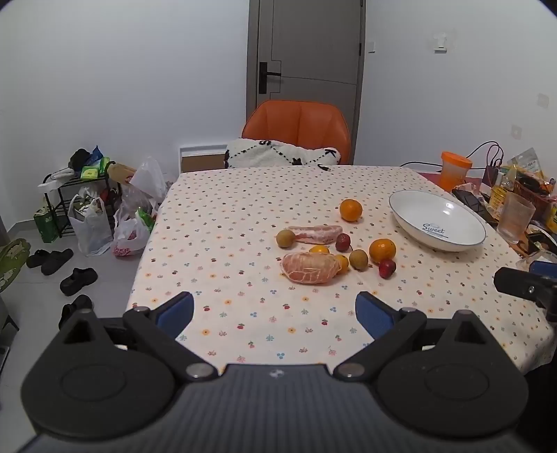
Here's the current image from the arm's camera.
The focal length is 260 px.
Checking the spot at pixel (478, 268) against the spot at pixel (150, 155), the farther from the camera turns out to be the spot at pixel (150, 155).
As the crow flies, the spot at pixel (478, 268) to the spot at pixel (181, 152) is 1.82 meters.
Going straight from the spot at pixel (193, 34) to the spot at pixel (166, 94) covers 0.47 meters.
